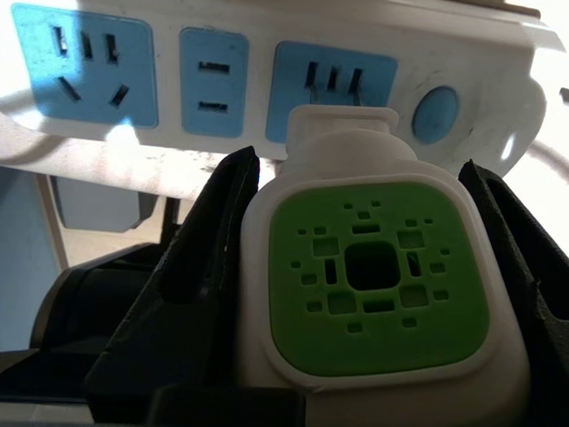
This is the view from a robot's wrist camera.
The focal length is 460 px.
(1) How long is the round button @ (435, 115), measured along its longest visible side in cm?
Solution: 1.9 centimeters.
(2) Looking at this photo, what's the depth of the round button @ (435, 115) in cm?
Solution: 14.2 centimeters.
